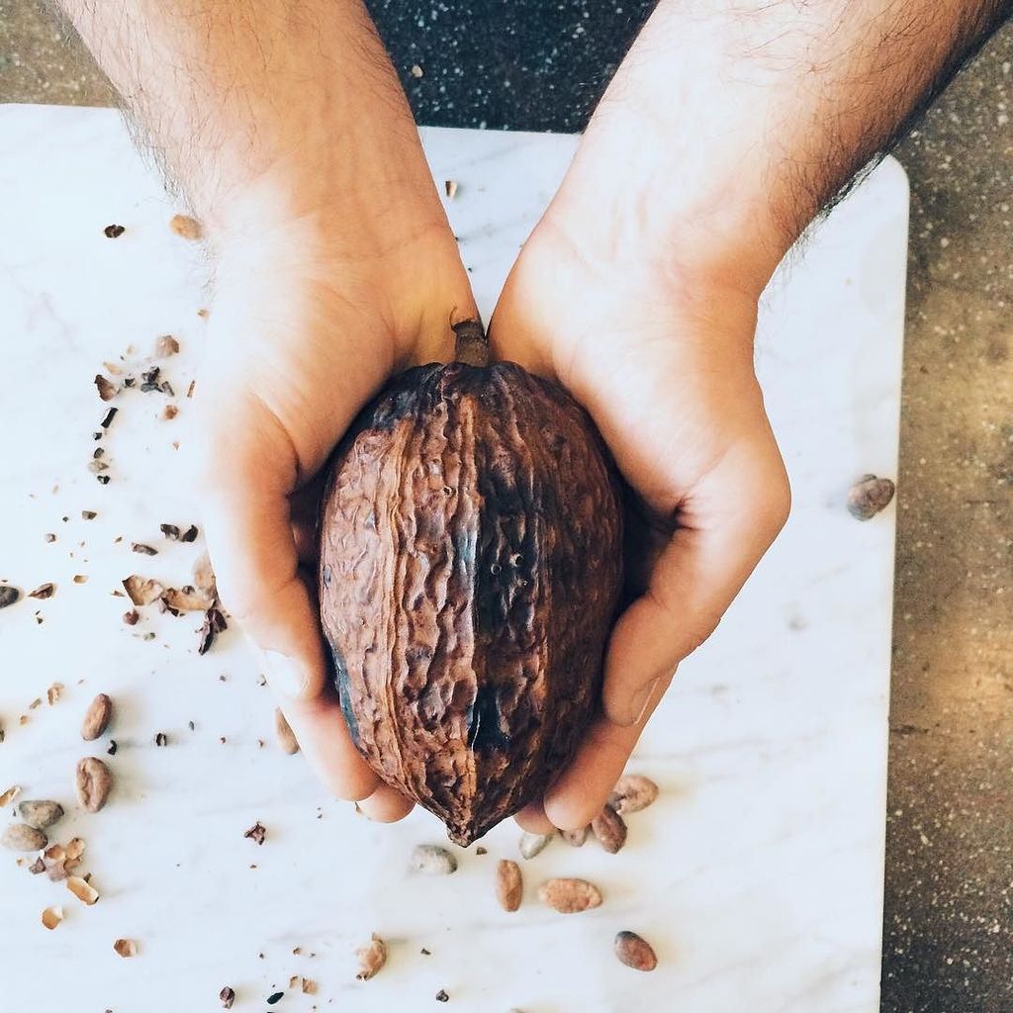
[request] Check whether the width of the cacao pod seen at column 469, row 584 is under 7 cm.
[reply] No
[request] How long do you think the cacao pod seen at column 469, row 584 is?
[reply] 14.3 cm
[request] Could you estimate how far the cocoa bean seen at column 570, row 895 is from the camera?
[reply] 62.4 cm
[request] What is the length of the cocoa bean seen at column 570, row 895 at its widest or tallest, whichever is longer?
[reply] 2.4 cm
